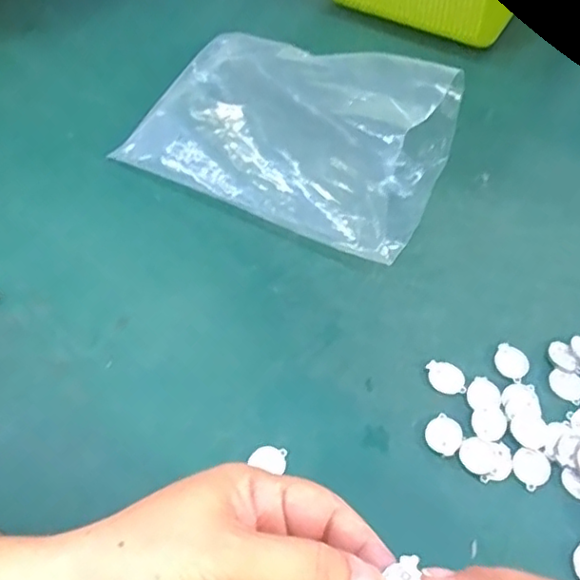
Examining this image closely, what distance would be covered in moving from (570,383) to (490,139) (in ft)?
0.610

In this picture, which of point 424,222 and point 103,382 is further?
point 424,222

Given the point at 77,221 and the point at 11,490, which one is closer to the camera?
the point at 11,490

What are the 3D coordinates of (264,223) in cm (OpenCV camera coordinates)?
(-1.5, -4.0, 37.2)

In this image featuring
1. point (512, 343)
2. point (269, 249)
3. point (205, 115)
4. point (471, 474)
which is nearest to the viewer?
point (471, 474)

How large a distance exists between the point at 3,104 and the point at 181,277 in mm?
204

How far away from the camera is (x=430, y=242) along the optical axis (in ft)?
1.197

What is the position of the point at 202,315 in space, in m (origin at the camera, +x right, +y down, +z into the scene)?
(-0.048, 0.014, 0.332)

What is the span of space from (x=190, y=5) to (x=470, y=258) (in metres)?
0.322

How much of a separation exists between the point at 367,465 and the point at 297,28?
35.9 centimetres

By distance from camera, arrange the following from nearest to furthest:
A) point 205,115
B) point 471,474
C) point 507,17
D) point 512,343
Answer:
1. point 471,474
2. point 512,343
3. point 205,115
4. point 507,17

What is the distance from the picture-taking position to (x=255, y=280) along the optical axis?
348 millimetres

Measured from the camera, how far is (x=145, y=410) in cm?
30.4

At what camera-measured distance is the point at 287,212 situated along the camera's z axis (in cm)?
36.0

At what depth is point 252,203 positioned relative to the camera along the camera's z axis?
367 mm

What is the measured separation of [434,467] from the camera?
0.286 meters

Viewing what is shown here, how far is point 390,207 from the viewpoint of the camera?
37.5 cm

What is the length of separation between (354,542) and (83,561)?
0.092m

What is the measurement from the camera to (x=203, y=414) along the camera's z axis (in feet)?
0.993

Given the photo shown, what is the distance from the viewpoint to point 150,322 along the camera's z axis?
330 mm

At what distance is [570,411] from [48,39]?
17.86 inches

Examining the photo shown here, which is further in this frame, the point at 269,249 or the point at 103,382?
the point at 269,249

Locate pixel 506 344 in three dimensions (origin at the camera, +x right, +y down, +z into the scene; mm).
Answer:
(114, 29, 322)
